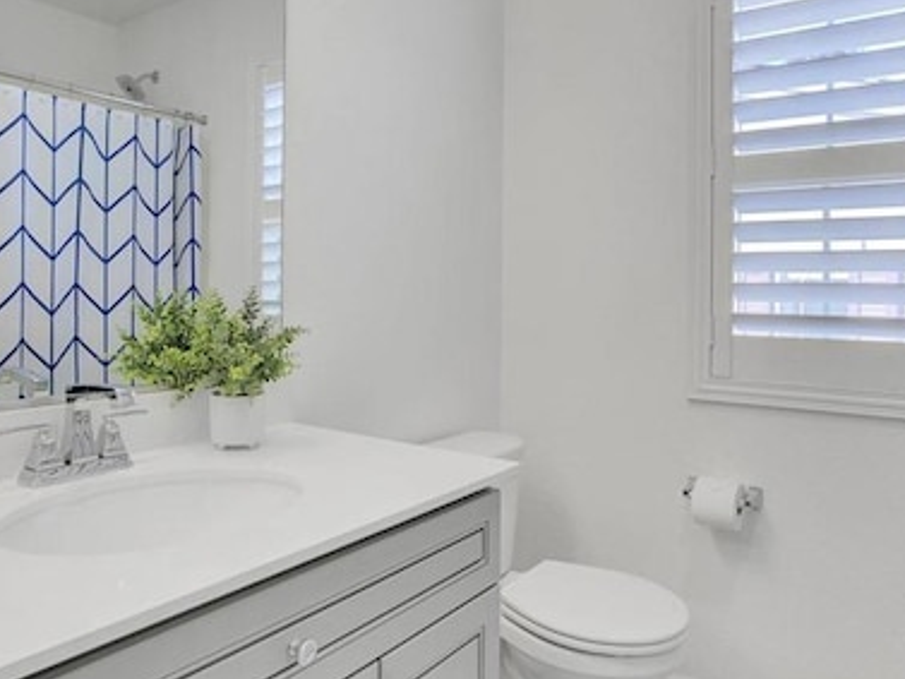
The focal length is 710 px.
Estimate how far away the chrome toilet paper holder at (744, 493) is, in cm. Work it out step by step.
Edge pixels: (682, 489), (763, 501)
Real size ≈ 22.6 cm
Apparent size = √((763 - 682)² + (501 - 489)²) = 82 px
Distance = focal length · real size / apparent size = 710 · 22.6 / 82 = 195.7 cm
